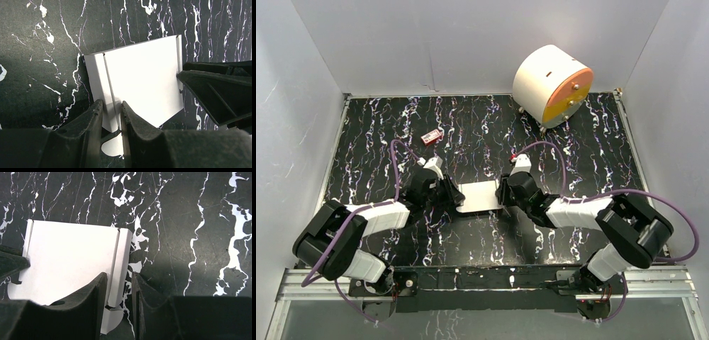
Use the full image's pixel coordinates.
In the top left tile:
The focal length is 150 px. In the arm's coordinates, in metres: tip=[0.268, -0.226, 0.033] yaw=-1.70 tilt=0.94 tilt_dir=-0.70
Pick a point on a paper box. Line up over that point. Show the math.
Paper box: pixel (142, 73)
Spot straight below the gripper: (110, 103)
Offset right in the image ≈ 0.040 m
Offset up in the image ≈ 0.029 m
Image right, in the arm's axes = (cos(yaw), sin(yaw)) = (cos(-1.70), sin(-1.70)) = (-0.129, -0.992)
Image up, in the arm's axes = (-sin(yaw), cos(yaw)) = (0.992, -0.129)
Move = offset right × image right + offset up × image up = 0.040 × (-0.129, -0.992) + 0.029 × (0.992, -0.129) = (0.024, -0.043) m
Target = tip + move = (0.268, -0.226) + (0.024, -0.043) = (0.292, -0.269) m
Distance to move = √(0.024² + (-0.043)²) = 0.049 m
Lined up before the move (within 0.02 m)? 0.049 ≥ 0.02, so no
